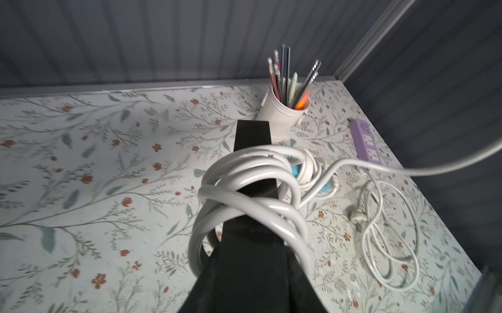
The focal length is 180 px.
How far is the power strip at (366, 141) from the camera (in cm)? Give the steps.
Actual size ≈ 6.7 cm
Endpoints: (354, 145), (374, 140)
Apparent size = √((374 - 354)² + (145 - 140)²) = 21 px
Depth = focal length · actual size / apparent size = 180 · 6.7 / 21 = 57.4 cm
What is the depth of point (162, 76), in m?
0.446
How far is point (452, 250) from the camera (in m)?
0.493
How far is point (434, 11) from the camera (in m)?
0.490
